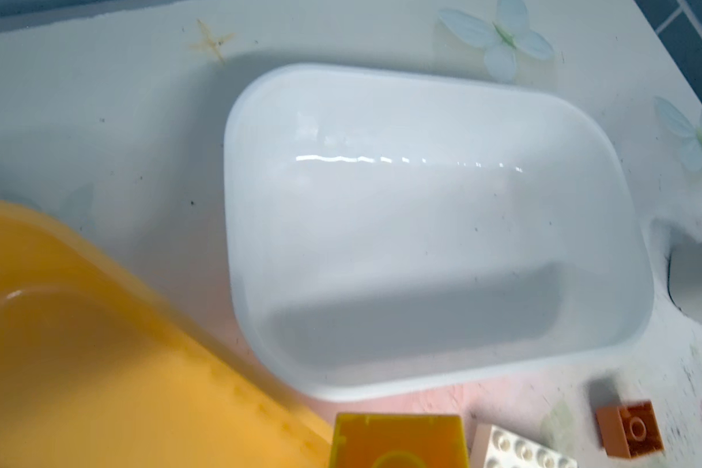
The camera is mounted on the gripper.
How wide should I open the fingers to get around the brown lego at x=630, y=438, in m? No need to be exact.
0.04 m

Identify whichever of the brown lego at x=630, y=438 and the yellow tub at x=38, y=385 lies farther from the camera.
the brown lego

